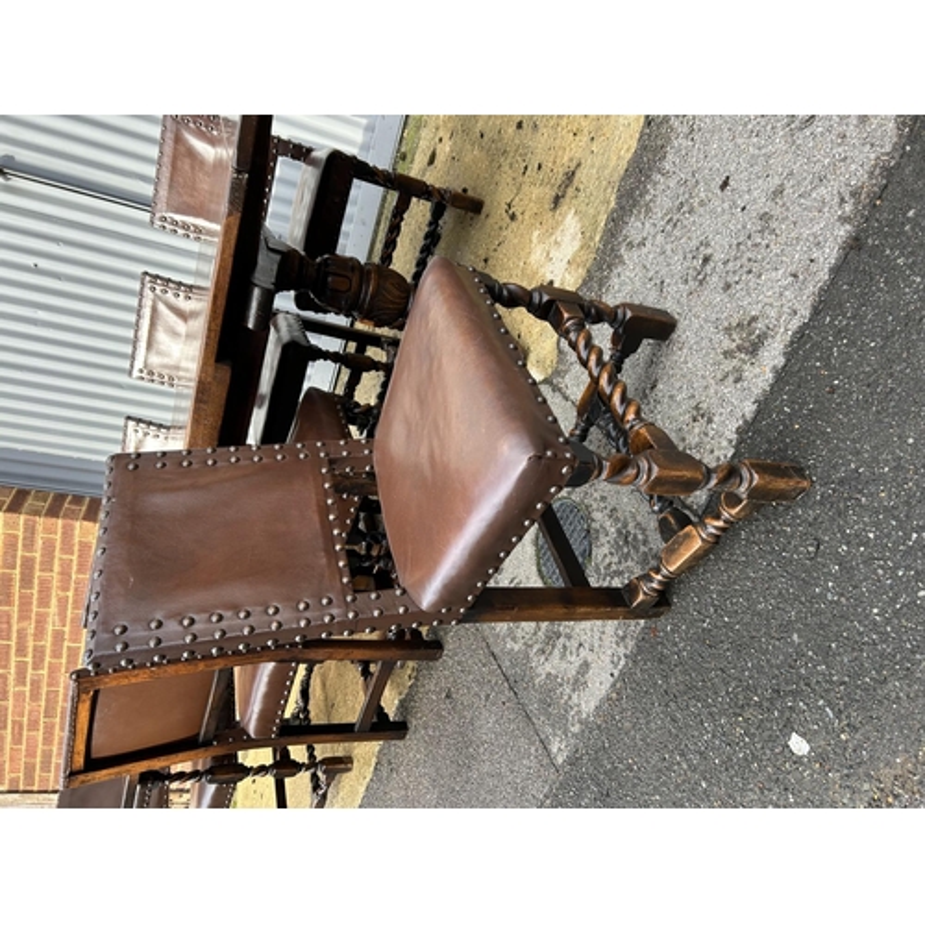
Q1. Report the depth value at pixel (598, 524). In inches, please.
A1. 82.4

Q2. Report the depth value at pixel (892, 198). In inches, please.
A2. 61.7

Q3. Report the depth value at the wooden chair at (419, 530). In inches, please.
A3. 60.5

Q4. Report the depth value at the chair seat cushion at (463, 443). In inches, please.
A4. 55.8

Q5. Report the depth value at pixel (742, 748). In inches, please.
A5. 66.9

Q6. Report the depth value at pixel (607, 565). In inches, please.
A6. 80.3

